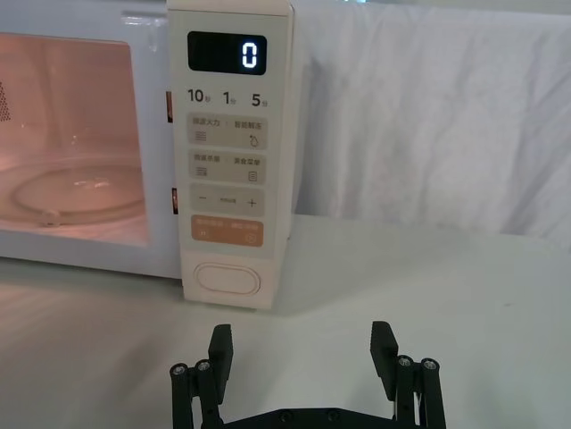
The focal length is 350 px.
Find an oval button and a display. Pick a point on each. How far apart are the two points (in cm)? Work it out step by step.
Oval button: at (229, 280), depth ≈ 29.9 cm
Display: at (227, 53), depth ≈ 22.8 cm
Difference across the image ≈ 16.1 cm
Depth difference = 29.9 - 22.8 = 7.1 cm
Straight-line distance = sqrt(difference across the image^2 + depth difference^2) = sqrt(16.1^2 + 7.1^2) = 17.6 cm
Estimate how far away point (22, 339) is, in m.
0.276
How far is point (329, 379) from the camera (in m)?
0.265
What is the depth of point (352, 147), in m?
0.578
